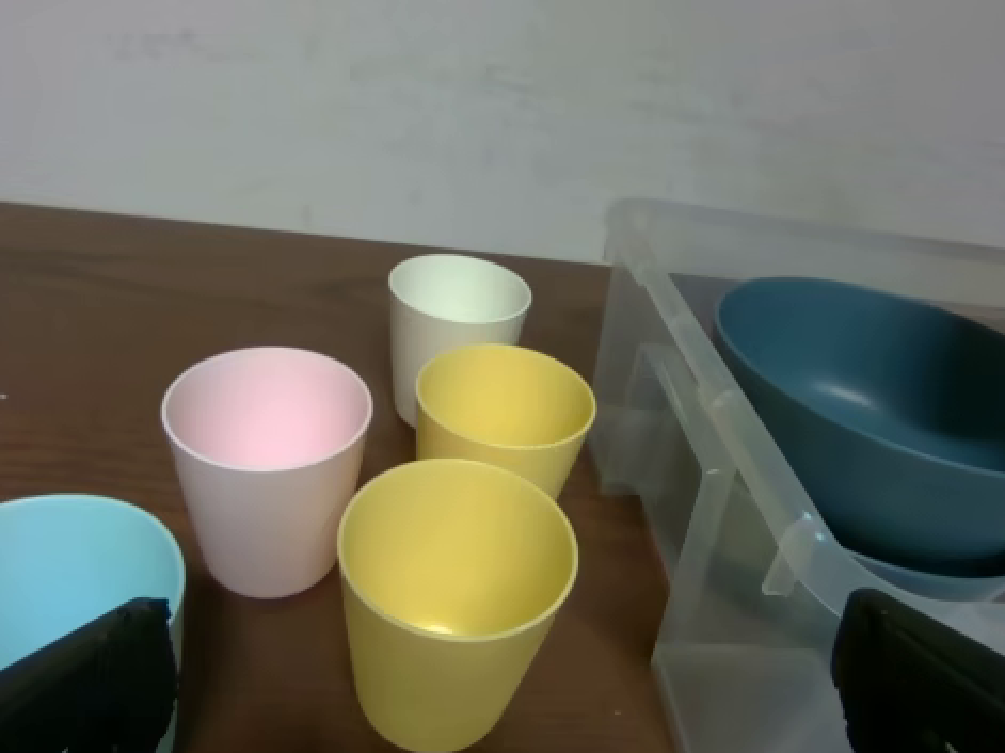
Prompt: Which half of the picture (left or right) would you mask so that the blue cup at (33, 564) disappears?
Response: Left.

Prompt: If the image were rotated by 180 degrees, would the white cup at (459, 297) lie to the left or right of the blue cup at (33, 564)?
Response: Left.

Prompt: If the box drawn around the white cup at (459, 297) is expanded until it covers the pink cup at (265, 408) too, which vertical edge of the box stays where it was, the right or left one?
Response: Right.

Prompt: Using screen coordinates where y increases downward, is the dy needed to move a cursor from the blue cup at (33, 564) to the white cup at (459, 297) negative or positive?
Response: Negative.

